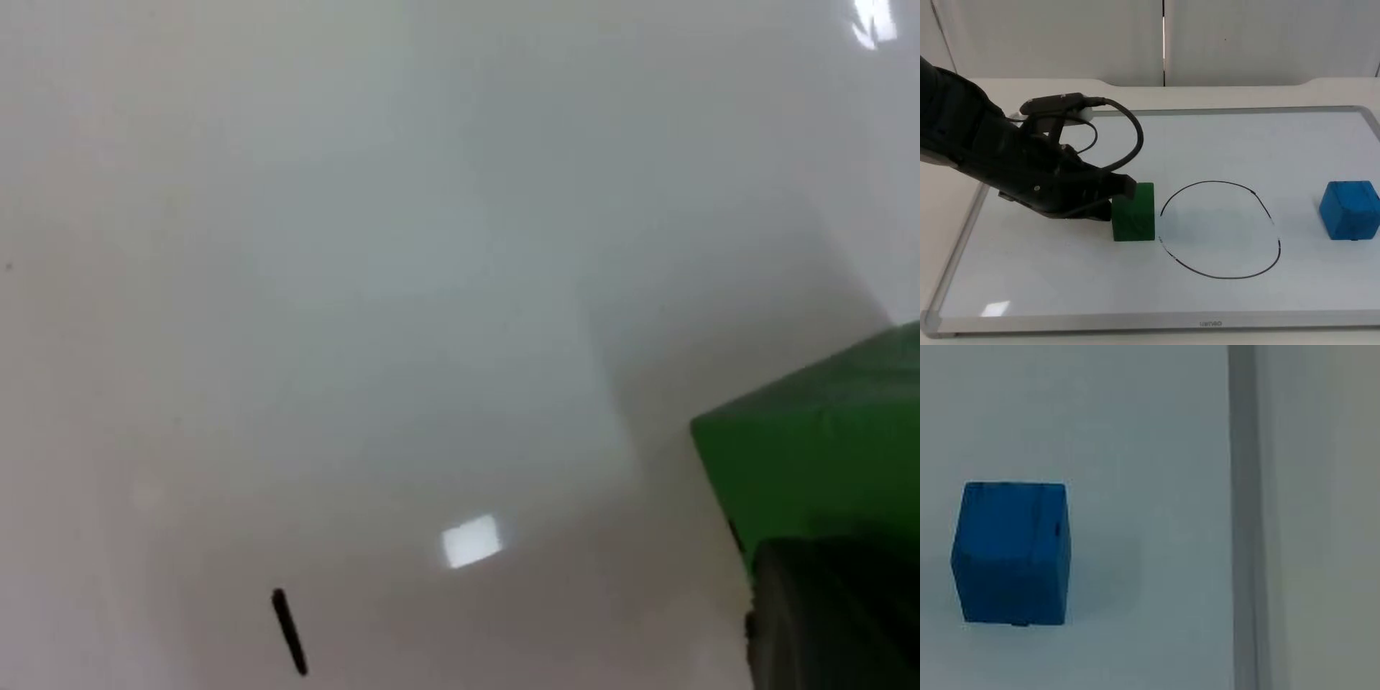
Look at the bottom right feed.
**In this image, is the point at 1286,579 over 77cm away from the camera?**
no

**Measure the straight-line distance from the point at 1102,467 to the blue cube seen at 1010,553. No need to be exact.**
12cm

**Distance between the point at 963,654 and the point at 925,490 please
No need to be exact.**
11cm

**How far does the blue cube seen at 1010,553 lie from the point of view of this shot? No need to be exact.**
43cm

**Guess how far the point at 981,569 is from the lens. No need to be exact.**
43cm

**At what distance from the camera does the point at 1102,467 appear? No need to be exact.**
54cm

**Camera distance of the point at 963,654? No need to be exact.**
45cm

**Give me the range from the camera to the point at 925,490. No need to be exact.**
53cm

